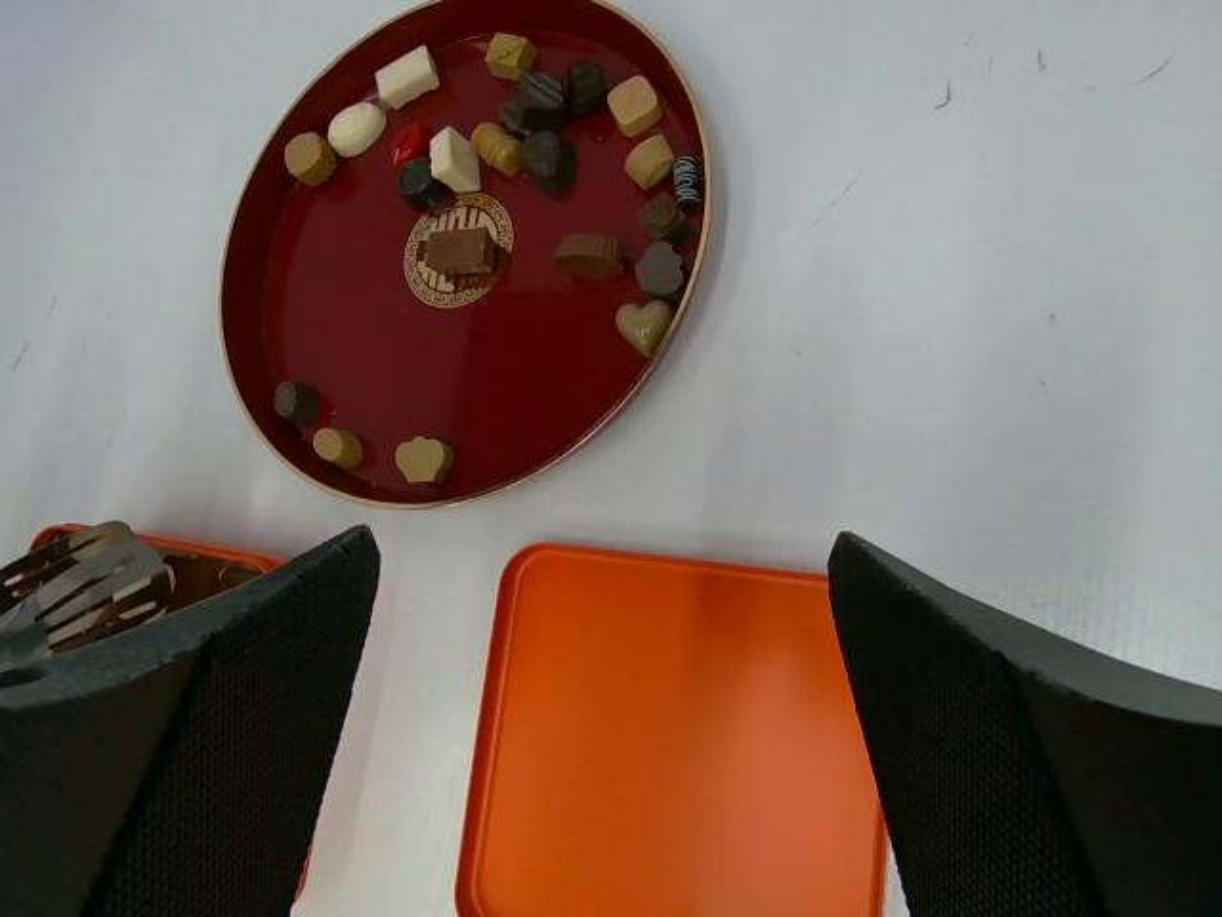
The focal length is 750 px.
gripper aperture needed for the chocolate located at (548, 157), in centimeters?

~3 centimeters

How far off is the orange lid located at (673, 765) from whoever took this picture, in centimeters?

~33 centimeters

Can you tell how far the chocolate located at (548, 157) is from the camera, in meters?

~0.39 meters

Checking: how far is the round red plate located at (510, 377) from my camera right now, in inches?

~16 inches

